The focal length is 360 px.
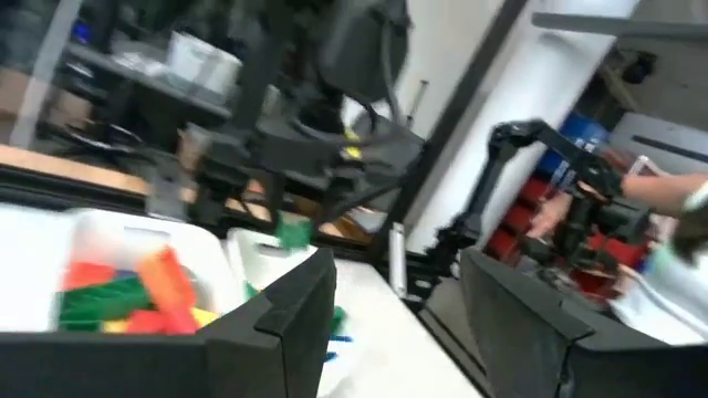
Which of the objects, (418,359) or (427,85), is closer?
(418,359)

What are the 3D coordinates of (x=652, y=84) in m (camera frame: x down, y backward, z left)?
(-1.293, -3.872, -3.226)

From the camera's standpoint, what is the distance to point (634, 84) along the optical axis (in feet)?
12.870

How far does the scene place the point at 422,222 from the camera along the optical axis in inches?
130.53

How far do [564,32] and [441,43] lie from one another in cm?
96.1

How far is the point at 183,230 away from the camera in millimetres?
417

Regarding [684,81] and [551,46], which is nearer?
[551,46]

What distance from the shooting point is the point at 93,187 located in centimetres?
51.7

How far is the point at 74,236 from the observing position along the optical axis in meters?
0.344

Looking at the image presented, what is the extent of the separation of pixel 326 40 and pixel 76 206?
430mm

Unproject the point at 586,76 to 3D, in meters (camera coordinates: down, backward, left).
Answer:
(-1.010, -2.843, -1.842)

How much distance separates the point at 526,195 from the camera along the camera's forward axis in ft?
10.287

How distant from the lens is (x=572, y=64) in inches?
108.12

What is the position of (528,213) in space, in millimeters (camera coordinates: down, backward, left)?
(97, -3087, -1481)

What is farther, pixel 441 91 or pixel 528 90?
pixel 441 91

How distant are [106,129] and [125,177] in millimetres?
2024

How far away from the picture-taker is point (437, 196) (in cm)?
324.4

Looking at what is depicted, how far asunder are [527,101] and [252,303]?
10.566 ft

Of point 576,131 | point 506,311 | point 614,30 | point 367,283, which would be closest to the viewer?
point 506,311

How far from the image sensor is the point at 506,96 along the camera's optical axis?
9.651ft

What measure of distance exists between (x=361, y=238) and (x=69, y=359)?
0.771m

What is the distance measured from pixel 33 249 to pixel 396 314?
50.6cm

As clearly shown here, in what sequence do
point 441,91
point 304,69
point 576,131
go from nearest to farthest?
point 304,69 < point 576,131 < point 441,91
